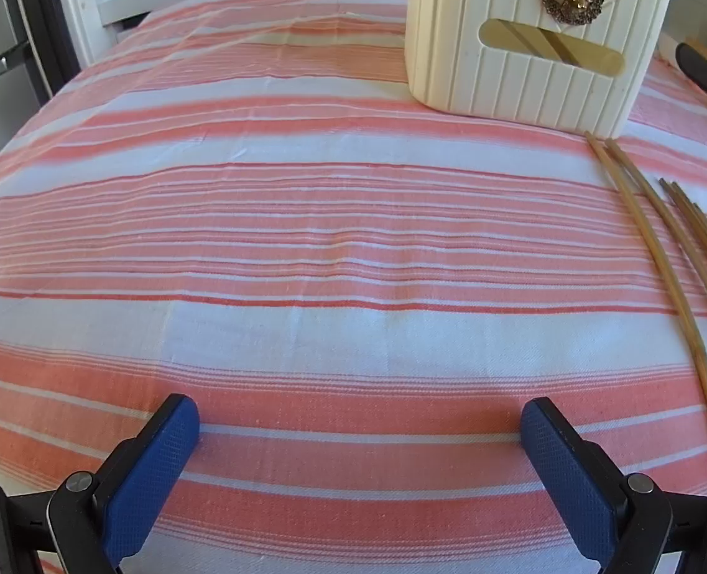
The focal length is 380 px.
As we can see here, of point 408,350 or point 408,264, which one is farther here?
point 408,264

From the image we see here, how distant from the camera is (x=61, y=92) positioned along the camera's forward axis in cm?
30.0

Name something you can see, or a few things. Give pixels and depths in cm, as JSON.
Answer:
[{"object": "table", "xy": [299, 255], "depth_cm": 14.4}, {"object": "cream ribbed utensil holder", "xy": [529, 25], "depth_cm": 15.6}]

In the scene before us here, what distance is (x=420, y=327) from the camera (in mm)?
125

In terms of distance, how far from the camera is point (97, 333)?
123mm

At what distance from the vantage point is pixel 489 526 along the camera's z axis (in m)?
0.09

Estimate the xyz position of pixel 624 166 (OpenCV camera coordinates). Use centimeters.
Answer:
(16.8, -7.6, 18.6)

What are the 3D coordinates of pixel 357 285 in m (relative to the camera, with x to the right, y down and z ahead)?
(0.002, -0.001, 0.135)

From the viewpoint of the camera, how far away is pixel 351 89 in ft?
0.74

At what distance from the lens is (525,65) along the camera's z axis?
6.99 inches

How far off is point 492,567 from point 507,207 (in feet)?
0.47

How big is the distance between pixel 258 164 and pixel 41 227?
13.2cm

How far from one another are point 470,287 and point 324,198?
0.07 m

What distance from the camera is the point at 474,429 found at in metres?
0.10

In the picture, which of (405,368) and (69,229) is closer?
(405,368)

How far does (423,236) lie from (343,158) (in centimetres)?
6.2

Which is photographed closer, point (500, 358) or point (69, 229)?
point (500, 358)

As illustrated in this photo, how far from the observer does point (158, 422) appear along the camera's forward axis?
0.286ft
